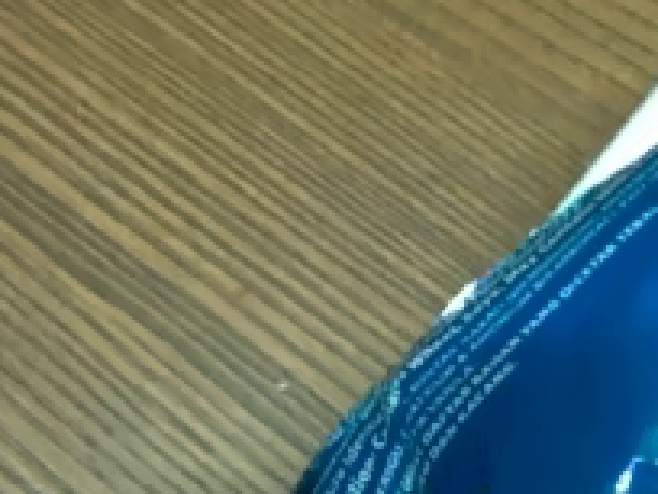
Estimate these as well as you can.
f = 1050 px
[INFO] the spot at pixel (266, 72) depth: 23.6 cm
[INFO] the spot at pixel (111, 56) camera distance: 23.6 cm
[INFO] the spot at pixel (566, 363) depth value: 8.6 cm
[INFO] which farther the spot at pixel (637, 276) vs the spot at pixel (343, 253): the spot at pixel (343, 253)
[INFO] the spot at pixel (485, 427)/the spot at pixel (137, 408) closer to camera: the spot at pixel (485, 427)
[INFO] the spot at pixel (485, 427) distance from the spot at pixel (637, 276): 1.8 cm
